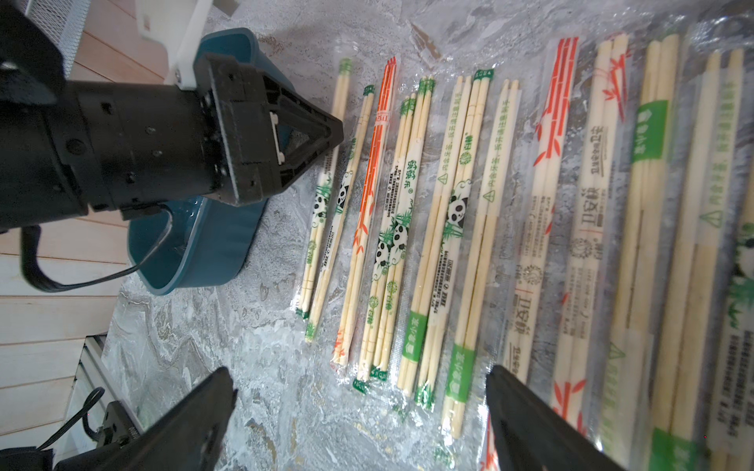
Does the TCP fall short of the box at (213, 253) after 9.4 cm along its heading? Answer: yes
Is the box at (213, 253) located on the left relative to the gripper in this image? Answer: yes
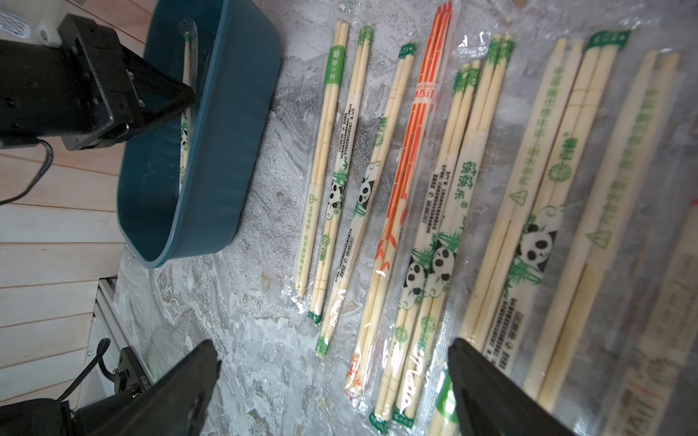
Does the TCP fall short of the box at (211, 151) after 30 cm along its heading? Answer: no
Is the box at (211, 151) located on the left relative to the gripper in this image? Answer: yes
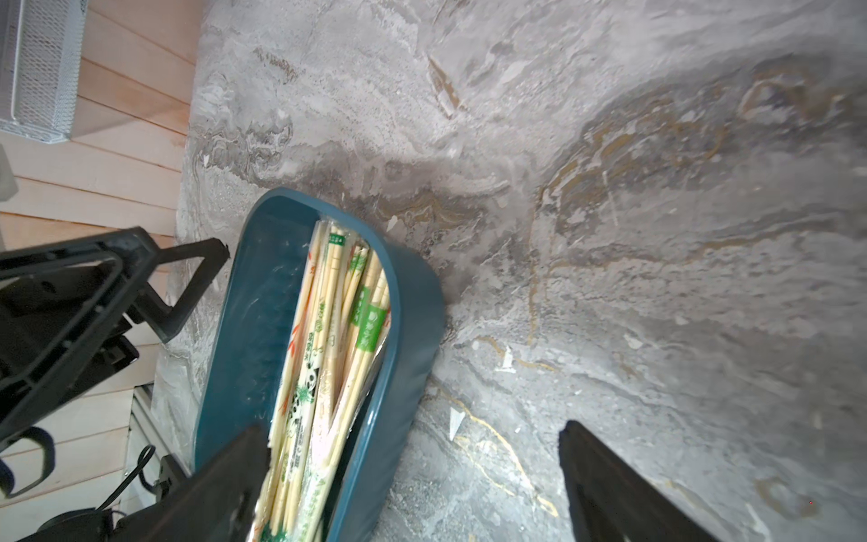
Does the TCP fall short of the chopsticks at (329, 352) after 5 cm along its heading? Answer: yes
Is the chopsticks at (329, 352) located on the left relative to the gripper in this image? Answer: yes
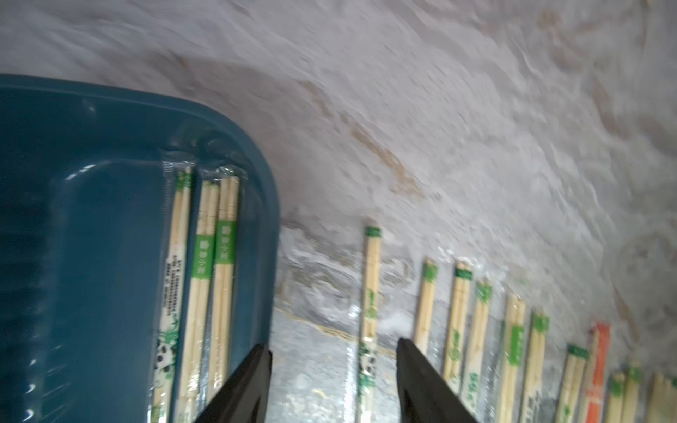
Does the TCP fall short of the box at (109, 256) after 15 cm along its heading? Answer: no
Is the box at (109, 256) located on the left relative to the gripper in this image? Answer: yes
